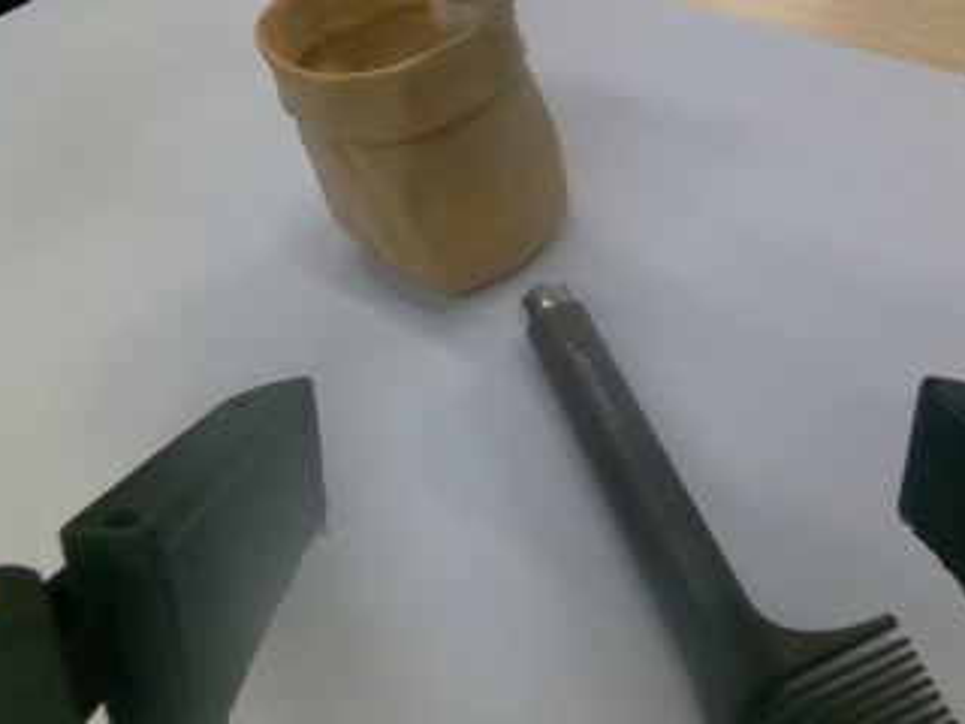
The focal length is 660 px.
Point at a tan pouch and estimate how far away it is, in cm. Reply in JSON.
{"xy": [417, 143], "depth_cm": 17.2}
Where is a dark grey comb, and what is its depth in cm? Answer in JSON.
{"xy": [670, 529], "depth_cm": 15.1}
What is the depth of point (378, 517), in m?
0.17
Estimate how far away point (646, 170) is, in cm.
23.9
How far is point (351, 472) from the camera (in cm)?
18.5
